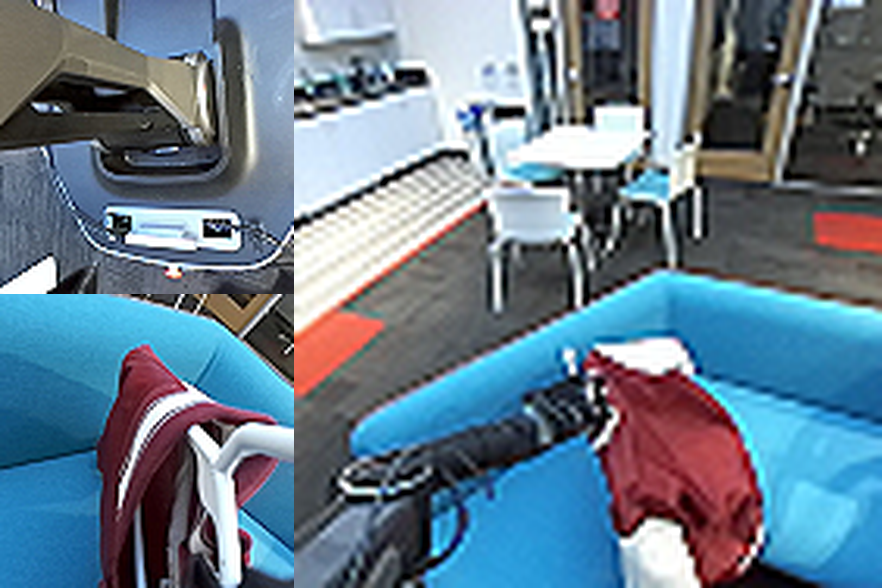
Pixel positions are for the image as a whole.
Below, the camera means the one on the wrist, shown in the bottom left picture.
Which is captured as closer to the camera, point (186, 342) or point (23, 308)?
point (23, 308)

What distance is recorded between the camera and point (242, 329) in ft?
10.76

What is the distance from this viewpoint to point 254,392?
706mm

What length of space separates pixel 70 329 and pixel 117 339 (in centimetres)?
8.6

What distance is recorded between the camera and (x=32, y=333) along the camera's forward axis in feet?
1.31

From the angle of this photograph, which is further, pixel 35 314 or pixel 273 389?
pixel 273 389

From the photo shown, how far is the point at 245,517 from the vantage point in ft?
2.93

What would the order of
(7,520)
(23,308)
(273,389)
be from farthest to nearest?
(273,389) → (7,520) → (23,308)

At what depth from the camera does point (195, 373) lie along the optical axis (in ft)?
2.33

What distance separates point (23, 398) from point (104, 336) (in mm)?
169

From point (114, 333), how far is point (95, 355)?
4.8 cm

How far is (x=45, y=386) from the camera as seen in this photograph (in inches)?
18.74

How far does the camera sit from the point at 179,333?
0.58 m

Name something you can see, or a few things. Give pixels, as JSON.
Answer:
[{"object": "hanger", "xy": [226, 504]}]

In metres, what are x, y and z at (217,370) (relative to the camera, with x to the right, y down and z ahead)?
(0.180, -0.179, 0.714)

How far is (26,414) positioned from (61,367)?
10.7cm

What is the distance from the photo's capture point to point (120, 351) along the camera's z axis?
1.647ft

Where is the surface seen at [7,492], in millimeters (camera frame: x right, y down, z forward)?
(-266, 99, 542)
